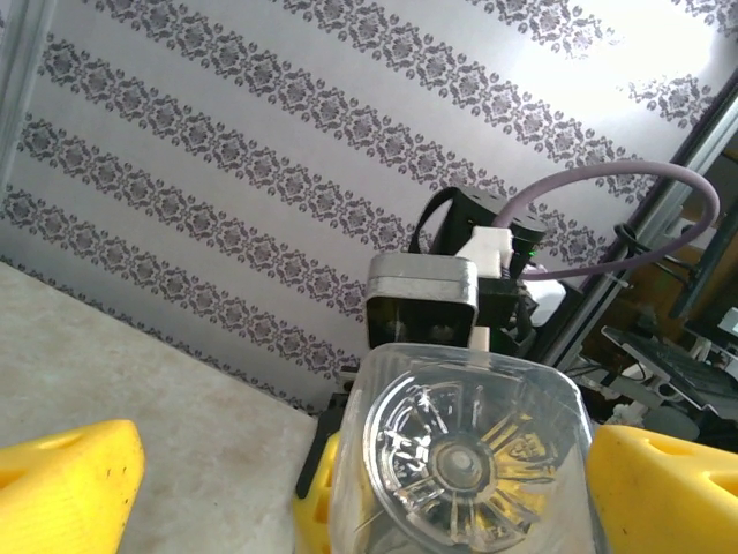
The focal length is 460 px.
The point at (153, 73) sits 0.722 meters from the camera.
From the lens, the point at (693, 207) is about 0.716 meters away.
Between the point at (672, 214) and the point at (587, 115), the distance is 0.208 meters.
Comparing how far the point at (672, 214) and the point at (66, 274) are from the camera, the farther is the point at (66, 274).
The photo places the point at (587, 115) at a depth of 0.711 meters.
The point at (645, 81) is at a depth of 0.693 meters.
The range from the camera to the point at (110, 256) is 0.818 meters.
